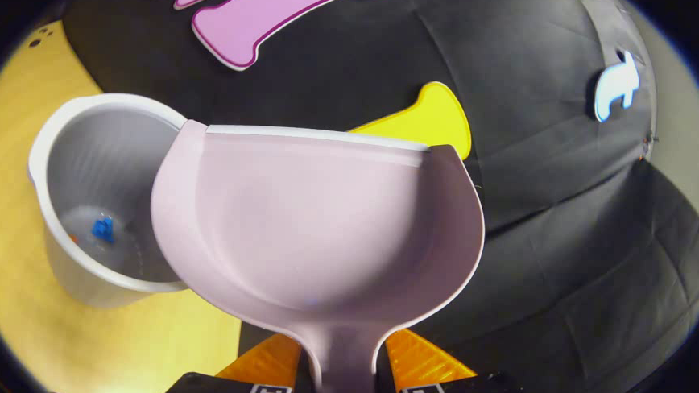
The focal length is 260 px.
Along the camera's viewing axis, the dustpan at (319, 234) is 16 cm out.
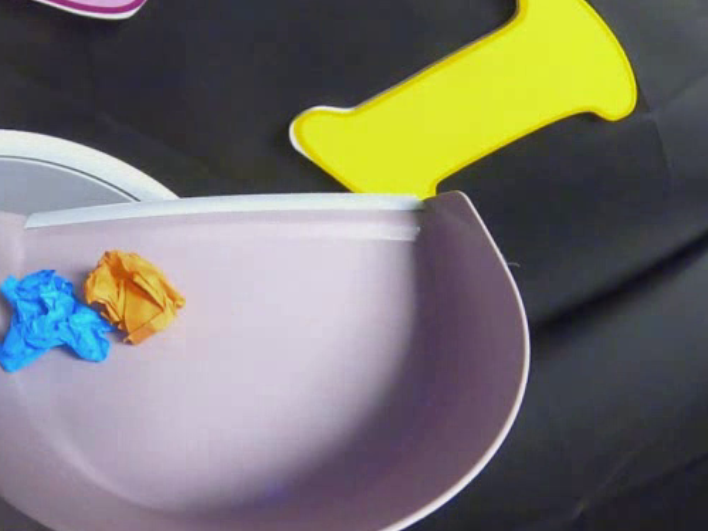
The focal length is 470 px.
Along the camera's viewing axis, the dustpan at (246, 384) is 15 cm out.
